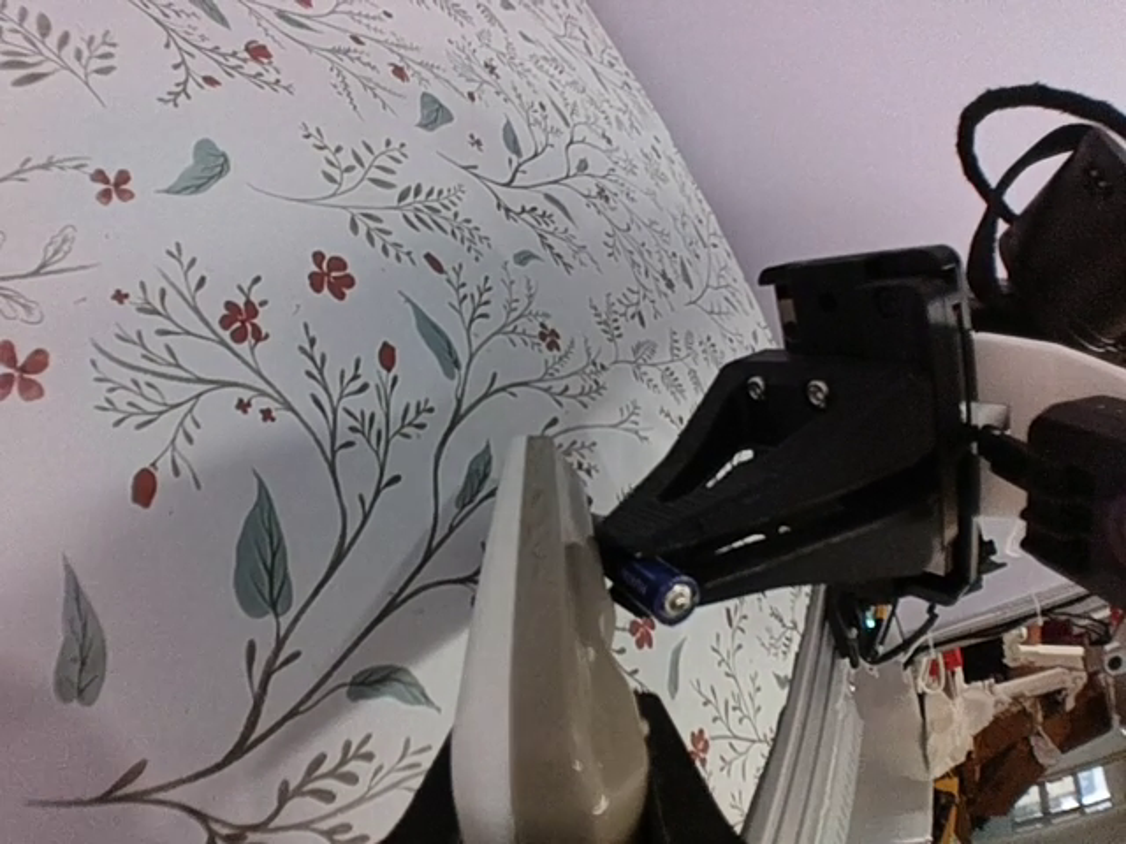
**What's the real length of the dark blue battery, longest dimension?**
0.7 inches

